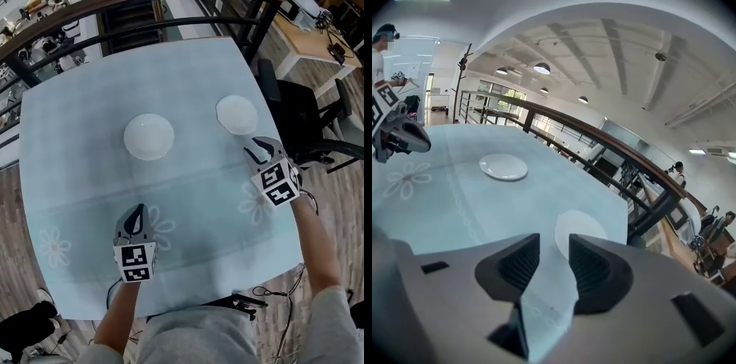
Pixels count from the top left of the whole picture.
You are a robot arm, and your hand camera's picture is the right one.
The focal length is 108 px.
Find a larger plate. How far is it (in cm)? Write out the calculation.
Pixel: (504, 166)
Edges: (480, 167), (527, 167)
Size in the image = 527 - 480 = 47 px
Actual size ≈ 16.0 cm
Distance from the camera = focal length · actual size / size in the image = 108 · 16.0 / 47 = 36.8 cm
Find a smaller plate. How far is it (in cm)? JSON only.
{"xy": [579, 229], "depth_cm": 26.2}
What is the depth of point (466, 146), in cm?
36.1
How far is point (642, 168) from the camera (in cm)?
52.4
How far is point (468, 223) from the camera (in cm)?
17.1
